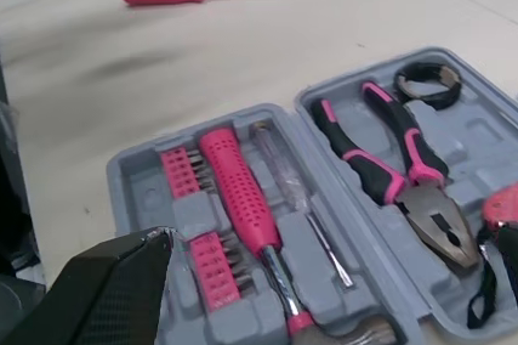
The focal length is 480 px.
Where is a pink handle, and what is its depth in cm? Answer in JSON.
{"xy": [249, 210], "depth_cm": 26.5}
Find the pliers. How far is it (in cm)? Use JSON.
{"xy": [434, 216], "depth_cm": 25.1}
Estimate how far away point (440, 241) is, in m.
0.242
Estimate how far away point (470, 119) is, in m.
0.303
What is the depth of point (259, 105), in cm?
32.5
